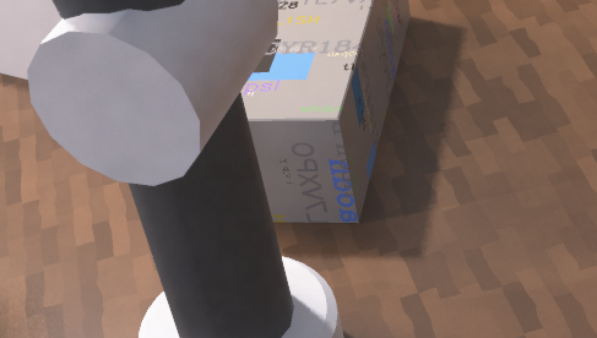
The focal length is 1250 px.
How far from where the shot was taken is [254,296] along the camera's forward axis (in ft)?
1.699

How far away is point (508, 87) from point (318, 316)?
22.6 centimetres

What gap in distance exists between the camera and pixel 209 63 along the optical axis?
436mm

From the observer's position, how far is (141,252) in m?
0.654

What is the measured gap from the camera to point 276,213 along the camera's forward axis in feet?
2.129

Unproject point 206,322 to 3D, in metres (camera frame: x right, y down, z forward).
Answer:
(-0.038, 0.064, 0.521)

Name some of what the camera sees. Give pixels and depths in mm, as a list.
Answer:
- box (327,69): 634 mm

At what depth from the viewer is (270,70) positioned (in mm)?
642

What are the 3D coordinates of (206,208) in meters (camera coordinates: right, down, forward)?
(-0.035, 0.015, 0.482)

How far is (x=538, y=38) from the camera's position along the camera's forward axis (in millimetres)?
742

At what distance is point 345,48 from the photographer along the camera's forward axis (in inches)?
25.43

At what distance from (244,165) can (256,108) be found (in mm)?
135

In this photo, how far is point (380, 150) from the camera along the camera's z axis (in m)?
0.686
